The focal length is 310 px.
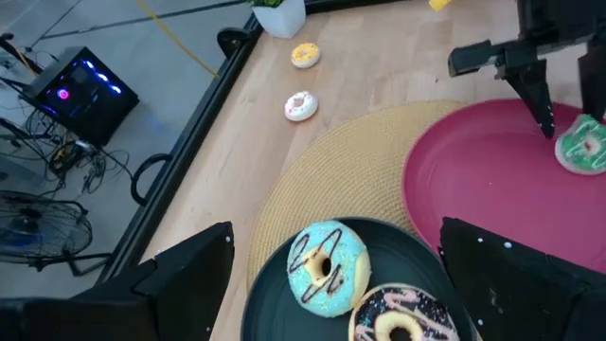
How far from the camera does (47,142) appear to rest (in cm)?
248.1

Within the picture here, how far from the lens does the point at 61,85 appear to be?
2044 mm

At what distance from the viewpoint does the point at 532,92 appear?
10.76 inches

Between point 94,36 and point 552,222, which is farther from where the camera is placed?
point 94,36

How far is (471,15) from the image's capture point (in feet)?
1.438

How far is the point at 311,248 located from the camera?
28.3 centimetres

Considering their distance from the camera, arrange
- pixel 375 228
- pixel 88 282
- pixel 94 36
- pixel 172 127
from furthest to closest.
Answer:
pixel 94 36 > pixel 172 127 > pixel 88 282 > pixel 375 228

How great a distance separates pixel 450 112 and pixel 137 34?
362.6 cm

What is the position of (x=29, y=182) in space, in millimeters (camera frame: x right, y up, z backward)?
(-2015, -63, -2218)

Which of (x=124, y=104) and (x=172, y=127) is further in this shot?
(x=124, y=104)

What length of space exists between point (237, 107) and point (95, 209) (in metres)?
1.844

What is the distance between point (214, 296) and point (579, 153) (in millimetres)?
325

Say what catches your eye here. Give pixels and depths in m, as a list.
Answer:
- dark sprinkled donut [398,320]: 0.238 m
- blue donut [329,263]: 0.285 m
- black plate [275,283]: 0.304 m

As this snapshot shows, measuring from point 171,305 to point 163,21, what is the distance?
148.20 inches

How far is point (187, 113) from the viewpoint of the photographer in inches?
82.85

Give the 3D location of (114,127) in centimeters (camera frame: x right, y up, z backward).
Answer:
(-147.5, 35.7, -234.6)

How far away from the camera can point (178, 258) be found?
75 mm

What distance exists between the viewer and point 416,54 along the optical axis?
0.433 metres
